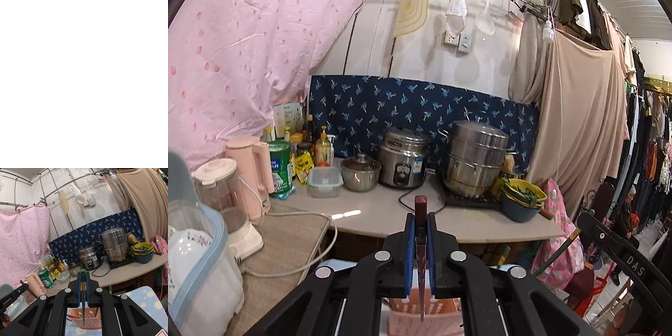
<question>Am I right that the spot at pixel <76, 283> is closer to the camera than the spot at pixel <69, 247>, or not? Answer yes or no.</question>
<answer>Yes.</answer>
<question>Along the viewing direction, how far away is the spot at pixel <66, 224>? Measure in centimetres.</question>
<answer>Roughly 120.9 centimetres.</answer>
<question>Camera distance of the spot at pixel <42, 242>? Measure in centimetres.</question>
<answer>106.3 centimetres, roughly.</answer>
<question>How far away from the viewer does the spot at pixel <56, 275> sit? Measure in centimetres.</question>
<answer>I'd say 99.3 centimetres.</answer>
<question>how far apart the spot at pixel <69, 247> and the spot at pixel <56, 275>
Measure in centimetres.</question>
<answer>My estimate is 46.0 centimetres.</answer>
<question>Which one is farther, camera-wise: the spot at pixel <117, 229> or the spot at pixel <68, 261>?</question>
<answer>The spot at pixel <68, 261> lies farther out.</answer>
